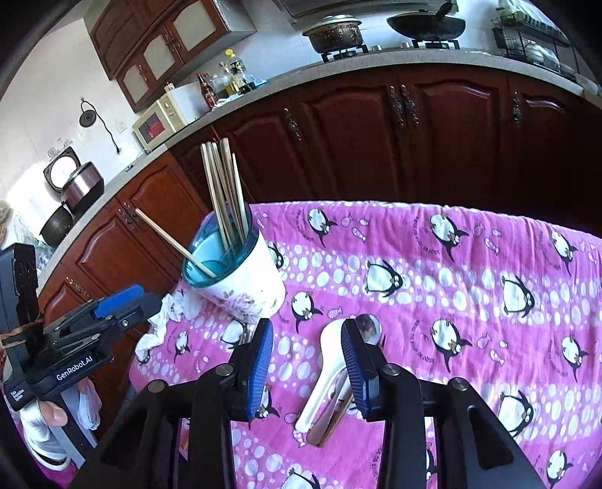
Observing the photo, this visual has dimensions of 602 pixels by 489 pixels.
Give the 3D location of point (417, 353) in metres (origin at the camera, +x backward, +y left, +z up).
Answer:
(-0.220, -0.125, -0.094)

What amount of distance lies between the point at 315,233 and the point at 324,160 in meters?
0.63

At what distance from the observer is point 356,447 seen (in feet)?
0.57

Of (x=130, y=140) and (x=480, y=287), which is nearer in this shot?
(x=480, y=287)

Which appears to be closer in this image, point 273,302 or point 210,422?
point 210,422

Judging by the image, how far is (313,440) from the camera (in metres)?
0.19

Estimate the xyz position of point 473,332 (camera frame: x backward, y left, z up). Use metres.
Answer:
(-0.204, -0.193, -0.074)

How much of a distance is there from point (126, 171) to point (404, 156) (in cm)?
132.3

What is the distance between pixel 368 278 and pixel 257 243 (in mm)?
154

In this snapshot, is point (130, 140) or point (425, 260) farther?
point (130, 140)

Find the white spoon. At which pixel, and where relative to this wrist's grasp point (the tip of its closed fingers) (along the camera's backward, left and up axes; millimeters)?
(325, 369), offset (-110, -23, -77)

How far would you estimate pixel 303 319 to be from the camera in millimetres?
305

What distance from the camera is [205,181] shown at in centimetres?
117.3

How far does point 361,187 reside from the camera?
3.011 ft

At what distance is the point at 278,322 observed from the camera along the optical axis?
319mm

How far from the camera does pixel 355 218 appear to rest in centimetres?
33.0

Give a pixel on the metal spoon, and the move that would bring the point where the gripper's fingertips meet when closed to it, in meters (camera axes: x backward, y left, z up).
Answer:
[368,327], offset (-0.114, -0.070, -0.029)

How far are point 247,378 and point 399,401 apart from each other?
0.170ft

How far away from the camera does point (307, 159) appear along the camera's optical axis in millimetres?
895
